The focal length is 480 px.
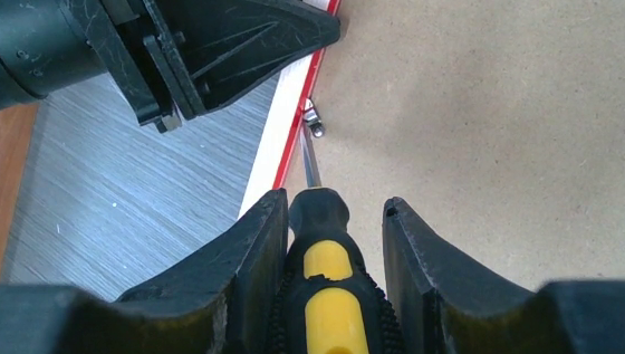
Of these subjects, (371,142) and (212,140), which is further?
(212,140)

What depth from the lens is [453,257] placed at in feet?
0.313

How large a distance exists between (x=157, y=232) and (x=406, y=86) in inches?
8.04

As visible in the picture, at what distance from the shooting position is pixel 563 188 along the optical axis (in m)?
0.204

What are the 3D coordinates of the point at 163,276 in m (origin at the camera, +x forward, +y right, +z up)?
(0.090, -0.027, -0.018)

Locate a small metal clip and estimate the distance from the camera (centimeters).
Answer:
(311, 116), 26.0 centimeters

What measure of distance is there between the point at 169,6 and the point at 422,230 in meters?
0.136

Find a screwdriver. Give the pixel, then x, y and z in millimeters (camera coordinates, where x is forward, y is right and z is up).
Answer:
(330, 323), at (99, 4, -29)

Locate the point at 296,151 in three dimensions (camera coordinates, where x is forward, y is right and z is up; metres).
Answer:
(0.268, -0.008, 0.014)

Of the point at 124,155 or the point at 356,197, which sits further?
the point at 124,155

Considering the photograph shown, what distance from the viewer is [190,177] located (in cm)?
32.1

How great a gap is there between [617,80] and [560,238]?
7.1cm

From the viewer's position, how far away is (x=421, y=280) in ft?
0.277

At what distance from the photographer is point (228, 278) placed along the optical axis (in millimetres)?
86

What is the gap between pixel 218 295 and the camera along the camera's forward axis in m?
0.076

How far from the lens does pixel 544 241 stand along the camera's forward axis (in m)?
0.211

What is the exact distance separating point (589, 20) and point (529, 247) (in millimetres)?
102

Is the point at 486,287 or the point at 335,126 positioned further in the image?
the point at 335,126

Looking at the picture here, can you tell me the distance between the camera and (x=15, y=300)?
0.036 meters
